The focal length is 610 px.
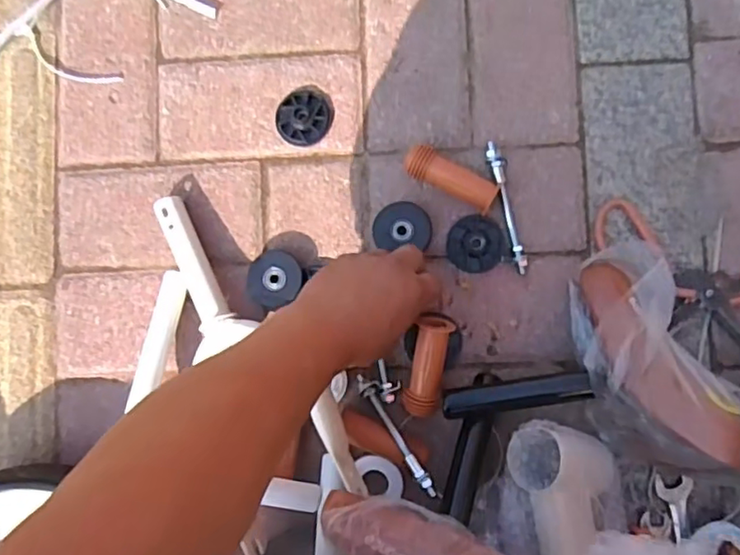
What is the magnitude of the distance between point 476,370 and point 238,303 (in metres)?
0.227

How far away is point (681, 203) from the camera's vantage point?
1.825 ft

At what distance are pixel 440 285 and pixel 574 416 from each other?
167mm

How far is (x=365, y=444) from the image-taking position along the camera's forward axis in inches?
21.41

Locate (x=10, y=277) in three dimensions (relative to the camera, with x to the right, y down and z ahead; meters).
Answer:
(-0.333, 0.000, 0.565)

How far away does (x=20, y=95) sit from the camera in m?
0.581

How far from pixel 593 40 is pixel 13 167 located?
55.5cm

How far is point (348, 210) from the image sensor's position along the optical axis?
56.8cm

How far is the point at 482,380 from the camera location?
54.3 cm

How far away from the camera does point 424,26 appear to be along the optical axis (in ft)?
1.887

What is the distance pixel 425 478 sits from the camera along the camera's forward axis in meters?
0.496

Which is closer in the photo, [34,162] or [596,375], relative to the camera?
[596,375]

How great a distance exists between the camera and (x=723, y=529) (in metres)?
0.525

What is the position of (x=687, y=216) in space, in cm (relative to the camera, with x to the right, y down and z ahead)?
(28.9, -5.6, 55.5)

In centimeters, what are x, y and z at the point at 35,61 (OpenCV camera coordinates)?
(-31.8, -20.6, 58.3)

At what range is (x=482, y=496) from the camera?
536 millimetres

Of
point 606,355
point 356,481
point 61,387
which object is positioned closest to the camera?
point 606,355

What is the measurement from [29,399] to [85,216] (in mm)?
176

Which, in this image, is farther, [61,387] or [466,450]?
[61,387]

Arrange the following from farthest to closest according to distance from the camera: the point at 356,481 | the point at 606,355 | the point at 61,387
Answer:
the point at 61,387
the point at 356,481
the point at 606,355

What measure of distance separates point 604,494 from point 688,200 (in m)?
0.272

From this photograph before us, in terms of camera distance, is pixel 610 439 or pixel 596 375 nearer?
pixel 596 375

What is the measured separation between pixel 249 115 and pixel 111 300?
0.214m
